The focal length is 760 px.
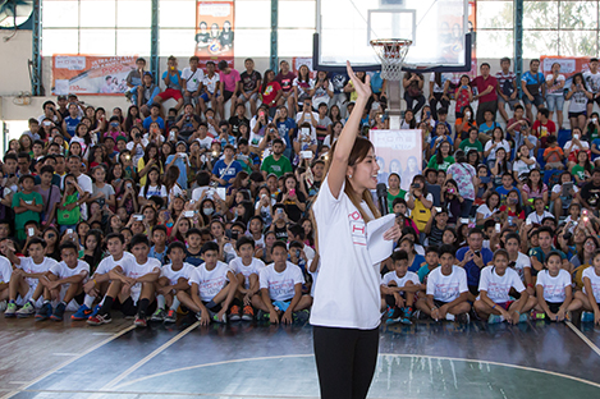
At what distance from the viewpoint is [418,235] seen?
11158 mm

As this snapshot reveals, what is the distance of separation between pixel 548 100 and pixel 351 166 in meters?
13.6

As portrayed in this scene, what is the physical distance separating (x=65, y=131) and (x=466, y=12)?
815cm

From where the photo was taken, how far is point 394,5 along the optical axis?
44.9 ft

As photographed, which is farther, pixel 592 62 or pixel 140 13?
pixel 140 13

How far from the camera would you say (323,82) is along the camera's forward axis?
15792 mm

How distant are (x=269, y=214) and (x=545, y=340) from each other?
16.2 ft

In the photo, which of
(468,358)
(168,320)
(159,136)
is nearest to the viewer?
(468,358)

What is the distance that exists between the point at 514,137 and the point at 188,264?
766 centimetres

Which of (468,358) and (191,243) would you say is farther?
(191,243)

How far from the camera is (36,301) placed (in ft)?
32.9

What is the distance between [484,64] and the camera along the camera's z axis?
15.6 m

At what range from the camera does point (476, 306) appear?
30.5ft

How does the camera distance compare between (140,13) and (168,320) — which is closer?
(168,320)

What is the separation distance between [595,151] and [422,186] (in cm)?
424

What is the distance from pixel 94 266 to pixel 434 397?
6462 millimetres

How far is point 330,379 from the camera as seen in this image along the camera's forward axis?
327cm

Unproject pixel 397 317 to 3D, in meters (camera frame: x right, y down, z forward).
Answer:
(1.19, 1.45, 9.30)

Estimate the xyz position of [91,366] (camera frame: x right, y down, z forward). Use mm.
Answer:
(-1883, 1513, 7151)

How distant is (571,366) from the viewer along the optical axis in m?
7.04

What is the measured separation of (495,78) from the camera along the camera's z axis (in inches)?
621

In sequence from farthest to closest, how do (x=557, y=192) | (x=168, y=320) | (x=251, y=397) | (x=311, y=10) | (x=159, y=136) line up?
(x=311, y=10) > (x=159, y=136) > (x=557, y=192) > (x=168, y=320) > (x=251, y=397)

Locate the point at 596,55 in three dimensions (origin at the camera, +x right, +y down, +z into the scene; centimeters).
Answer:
(693, -336, 1716)
